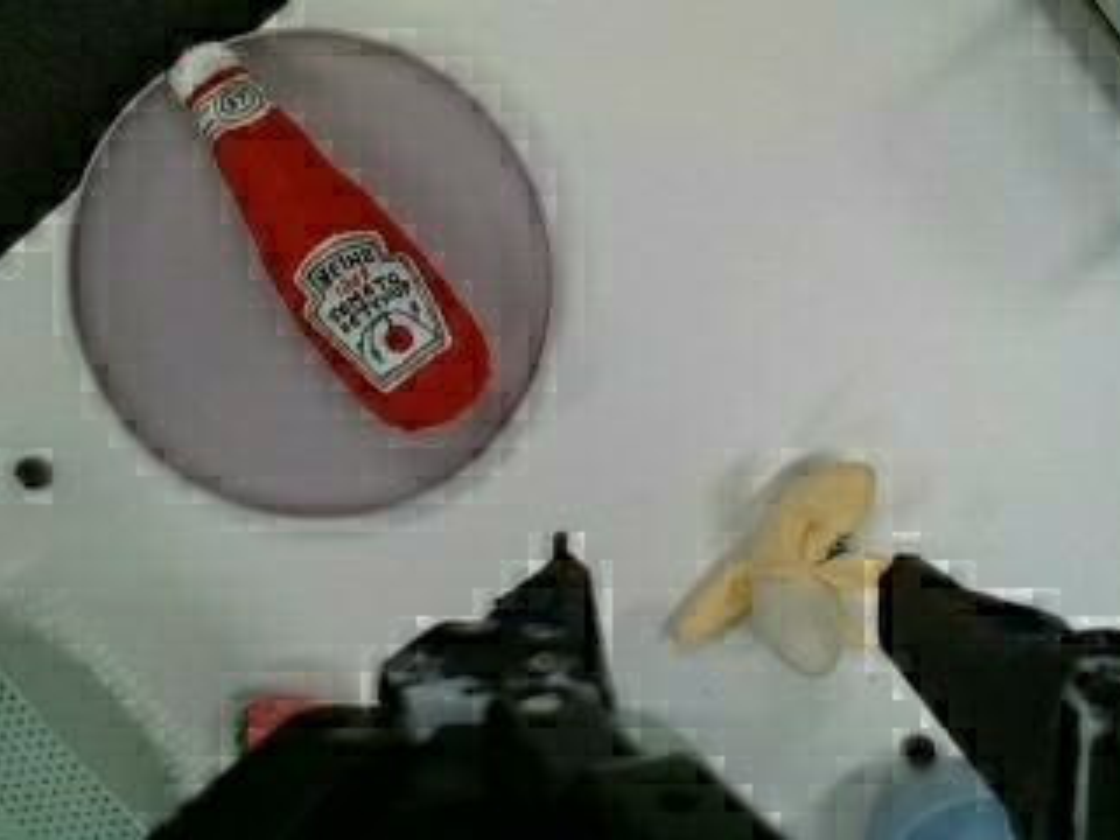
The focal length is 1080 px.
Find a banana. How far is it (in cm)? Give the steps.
Position in the image: (785, 568)
Edges: (757, 537), (862, 635)
Apparent size = sqrt((862 - 757)^2 + (635 - 537)^2) = 144 px
Physical size ≈ 7.9 cm
Depth = focal length * physical size / apparent size = 1080 * 7.9 / 144 = 59.2 cm
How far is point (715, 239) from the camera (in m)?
0.57
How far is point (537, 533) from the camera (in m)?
0.56
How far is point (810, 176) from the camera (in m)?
0.57
